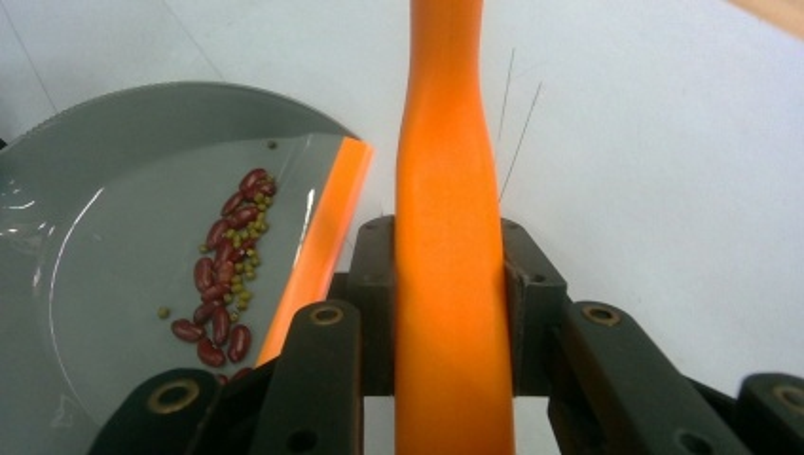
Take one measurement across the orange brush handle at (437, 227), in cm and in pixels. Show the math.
Real size ≈ 2.2 cm
Endpoints: (395, 227), (499, 227)
Apparent size = 499 − 395 = 104 px
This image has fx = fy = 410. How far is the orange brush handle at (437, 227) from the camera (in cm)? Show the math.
Distance = focal length × real size ÷ apparent size = 410 × 2.2 ÷ 104 = 8.7 cm
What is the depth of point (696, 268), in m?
0.192
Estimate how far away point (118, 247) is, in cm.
20.3
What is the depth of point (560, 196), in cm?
21.0
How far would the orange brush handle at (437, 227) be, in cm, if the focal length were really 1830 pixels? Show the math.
Distance = focal length × real size ÷ apparent size = 1830 × 2.2 ÷ 104 = 38.7 cm
